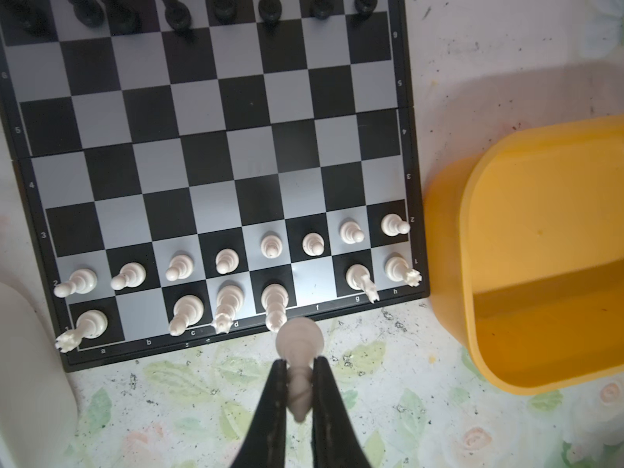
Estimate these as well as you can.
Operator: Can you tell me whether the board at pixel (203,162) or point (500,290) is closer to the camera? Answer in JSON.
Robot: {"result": "board at pixel (203,162)"}
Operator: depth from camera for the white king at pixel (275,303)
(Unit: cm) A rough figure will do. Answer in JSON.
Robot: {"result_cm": 19}
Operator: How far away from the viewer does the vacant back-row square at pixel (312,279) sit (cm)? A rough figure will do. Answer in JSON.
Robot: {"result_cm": 20}
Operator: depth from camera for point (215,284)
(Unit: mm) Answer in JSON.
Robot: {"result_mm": 193}
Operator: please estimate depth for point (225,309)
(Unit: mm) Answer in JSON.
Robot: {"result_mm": 168}
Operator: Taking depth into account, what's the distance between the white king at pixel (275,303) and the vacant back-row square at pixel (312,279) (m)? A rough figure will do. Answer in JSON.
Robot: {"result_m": 0.03}
